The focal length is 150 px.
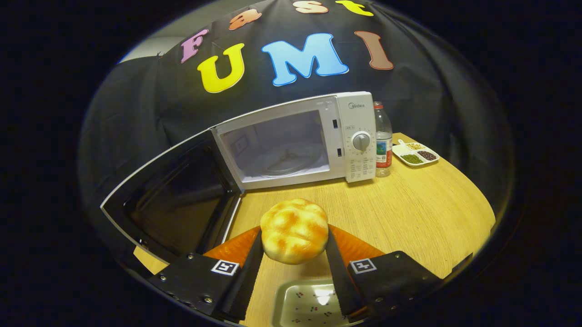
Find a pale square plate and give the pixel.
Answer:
[309,304]

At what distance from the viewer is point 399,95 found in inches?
18.54

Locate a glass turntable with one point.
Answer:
(286, 163)

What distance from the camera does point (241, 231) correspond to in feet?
0.944

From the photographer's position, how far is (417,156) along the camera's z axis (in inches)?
13.98

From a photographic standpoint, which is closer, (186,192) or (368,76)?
(186,192)

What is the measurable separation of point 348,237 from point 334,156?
24.2 cm

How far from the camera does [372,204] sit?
0.269 metres

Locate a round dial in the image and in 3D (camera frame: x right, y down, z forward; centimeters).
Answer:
(361, 141), at (13.4, -6.5, 27.5)

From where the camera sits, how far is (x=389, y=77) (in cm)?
44.0

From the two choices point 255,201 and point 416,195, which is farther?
point 255,201

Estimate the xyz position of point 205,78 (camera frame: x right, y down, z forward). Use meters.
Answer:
(-0.497, -0.578, 0.562)

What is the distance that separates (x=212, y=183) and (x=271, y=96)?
51.3cm

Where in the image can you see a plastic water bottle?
(383, 141)

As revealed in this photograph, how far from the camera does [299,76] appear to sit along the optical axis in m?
0.529

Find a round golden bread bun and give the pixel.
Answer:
[294, 229]

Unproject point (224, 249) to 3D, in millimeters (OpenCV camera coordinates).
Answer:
(-51, 67, 84)

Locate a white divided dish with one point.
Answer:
(415, 154)

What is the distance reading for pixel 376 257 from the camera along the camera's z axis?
6.4 centimetres

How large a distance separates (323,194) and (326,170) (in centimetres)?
6.5

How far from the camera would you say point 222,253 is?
0.078 meters

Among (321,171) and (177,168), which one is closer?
(177,168)

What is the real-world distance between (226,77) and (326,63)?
492 millimetres
